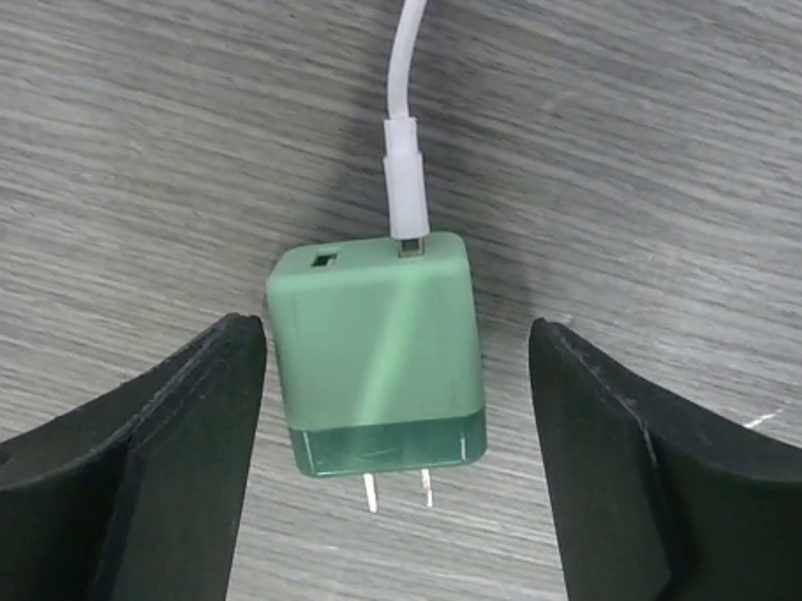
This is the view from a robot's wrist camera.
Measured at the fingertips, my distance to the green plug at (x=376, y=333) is 2cm.
